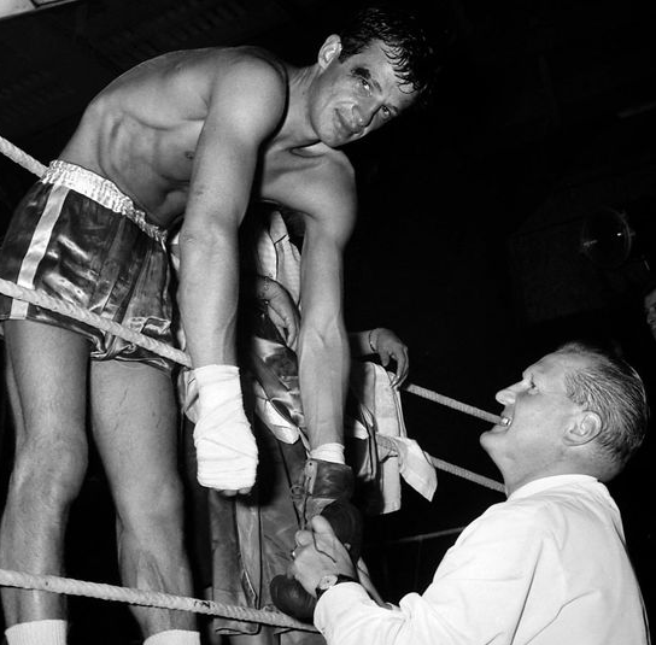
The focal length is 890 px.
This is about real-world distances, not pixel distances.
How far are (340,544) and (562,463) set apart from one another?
394 mm

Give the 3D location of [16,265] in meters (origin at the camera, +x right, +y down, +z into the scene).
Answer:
(-0.55, -0.10, 1.57)

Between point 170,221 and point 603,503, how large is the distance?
1006 mm

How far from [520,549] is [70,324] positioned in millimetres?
829

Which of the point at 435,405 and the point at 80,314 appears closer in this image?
the point at 80,314

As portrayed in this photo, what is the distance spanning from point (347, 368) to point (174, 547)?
57 cm

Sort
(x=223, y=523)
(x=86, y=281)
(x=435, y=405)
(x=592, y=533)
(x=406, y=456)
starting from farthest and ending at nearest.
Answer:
1. (x=435, y=405)
2. (x=406, y=456)
3. (x=223, y=523)
4. (x=86, y=281)
5. (x=592, y=533)

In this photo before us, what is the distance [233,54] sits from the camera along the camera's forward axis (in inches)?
66.3

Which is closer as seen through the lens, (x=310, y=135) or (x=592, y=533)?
(x=592, y=533)

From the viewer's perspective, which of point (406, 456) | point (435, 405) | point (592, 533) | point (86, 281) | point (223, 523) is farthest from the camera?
point (435, 405)

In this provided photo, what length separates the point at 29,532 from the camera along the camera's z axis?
137 centimetres

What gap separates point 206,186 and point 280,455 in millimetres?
705

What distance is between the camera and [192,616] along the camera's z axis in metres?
1.54

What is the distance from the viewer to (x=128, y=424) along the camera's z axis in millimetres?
1647

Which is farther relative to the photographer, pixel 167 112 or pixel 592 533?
pixel 167 112

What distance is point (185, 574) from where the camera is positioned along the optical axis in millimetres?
1565

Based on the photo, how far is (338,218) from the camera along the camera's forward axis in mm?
2022

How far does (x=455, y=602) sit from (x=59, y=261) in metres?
0.90

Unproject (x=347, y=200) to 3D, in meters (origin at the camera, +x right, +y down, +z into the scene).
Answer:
(0.05, -0.28, 2.04)

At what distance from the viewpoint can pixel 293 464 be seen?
198cm

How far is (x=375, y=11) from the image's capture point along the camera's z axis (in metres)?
1.86

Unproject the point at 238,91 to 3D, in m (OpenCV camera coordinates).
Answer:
(-0.16, -0.42, 1.62)

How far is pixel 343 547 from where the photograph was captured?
1.38 m
